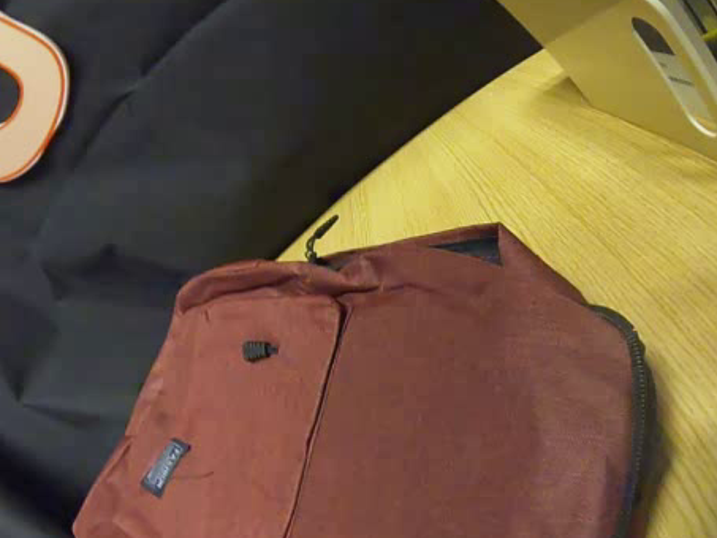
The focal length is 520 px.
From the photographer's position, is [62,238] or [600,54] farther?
[62,238]

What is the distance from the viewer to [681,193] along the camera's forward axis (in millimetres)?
235

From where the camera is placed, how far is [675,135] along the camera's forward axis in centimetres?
25.8

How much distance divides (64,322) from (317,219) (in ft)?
1.418

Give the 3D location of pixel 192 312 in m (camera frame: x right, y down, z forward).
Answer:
(-0.148, 0.037, 0.434)

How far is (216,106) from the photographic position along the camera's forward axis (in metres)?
0.576

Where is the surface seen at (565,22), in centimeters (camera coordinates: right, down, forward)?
(10.8, -17.7, 25.6)

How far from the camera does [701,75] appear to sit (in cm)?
17.1

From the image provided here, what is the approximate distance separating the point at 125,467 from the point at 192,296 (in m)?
0.178

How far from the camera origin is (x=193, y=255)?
0.710 metres

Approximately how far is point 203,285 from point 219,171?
28.7 centimetres

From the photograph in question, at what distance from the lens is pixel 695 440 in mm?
144

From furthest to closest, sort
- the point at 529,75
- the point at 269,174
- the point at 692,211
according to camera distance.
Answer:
the point at 269,174 → the point at 529,75 → the point at 692,211

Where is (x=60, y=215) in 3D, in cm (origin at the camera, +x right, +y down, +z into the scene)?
(-41.8, -11.0, 62.0)

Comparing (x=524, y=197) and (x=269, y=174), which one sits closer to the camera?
(x=524, y=197)

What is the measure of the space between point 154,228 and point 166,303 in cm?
15.0

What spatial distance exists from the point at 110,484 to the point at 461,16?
0.670m

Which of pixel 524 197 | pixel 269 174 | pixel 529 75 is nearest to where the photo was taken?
pixel 524 197

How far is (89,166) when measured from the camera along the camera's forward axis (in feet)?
1.927

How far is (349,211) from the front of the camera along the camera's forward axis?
642 millimetres

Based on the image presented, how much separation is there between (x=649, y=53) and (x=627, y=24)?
0.020 metres

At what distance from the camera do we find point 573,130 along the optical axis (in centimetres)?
37.0

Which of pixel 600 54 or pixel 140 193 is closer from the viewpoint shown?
pixel 600 54
